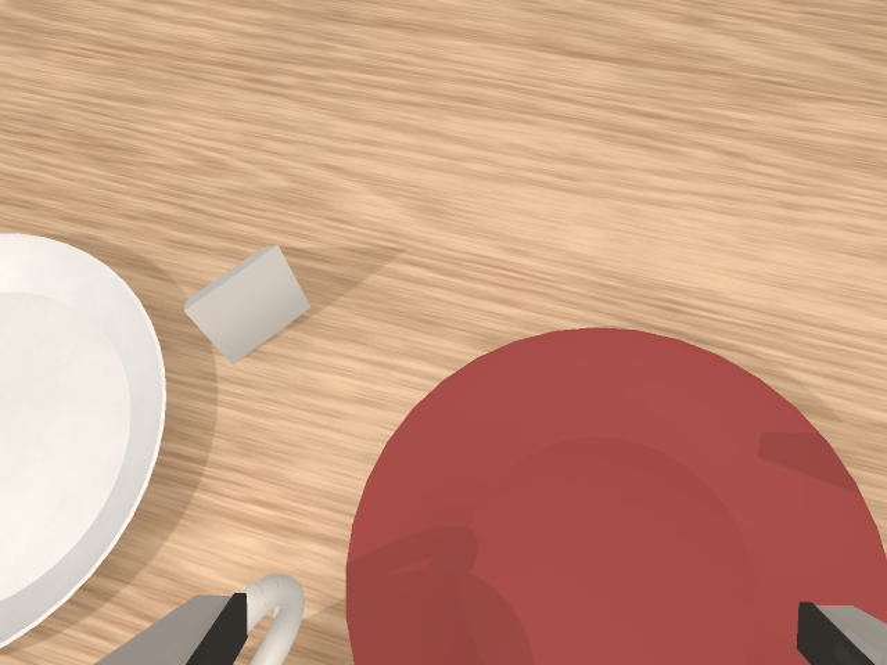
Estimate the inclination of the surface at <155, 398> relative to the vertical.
50°
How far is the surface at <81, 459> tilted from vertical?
90°
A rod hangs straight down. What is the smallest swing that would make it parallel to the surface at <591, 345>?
67°
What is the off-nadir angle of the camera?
24°
